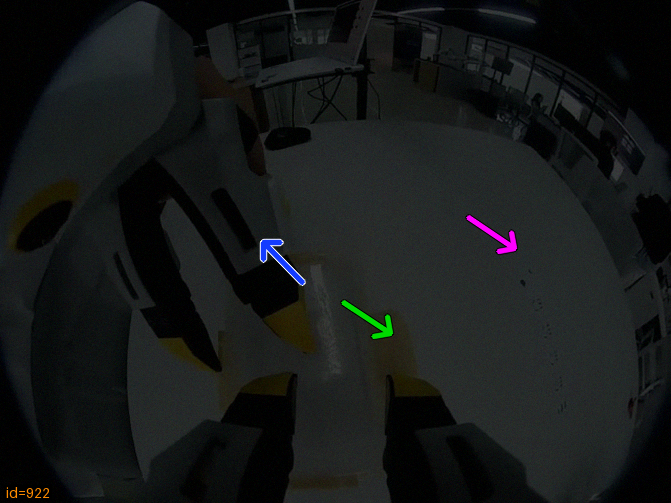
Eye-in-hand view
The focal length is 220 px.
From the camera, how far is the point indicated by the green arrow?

21.8 centimetres, roughly.

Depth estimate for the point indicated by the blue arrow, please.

I'd say 7.6 centimetres.

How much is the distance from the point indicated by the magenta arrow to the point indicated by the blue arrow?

Around 36.9 centimetres.

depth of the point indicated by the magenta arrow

27.1 centimetres or so.

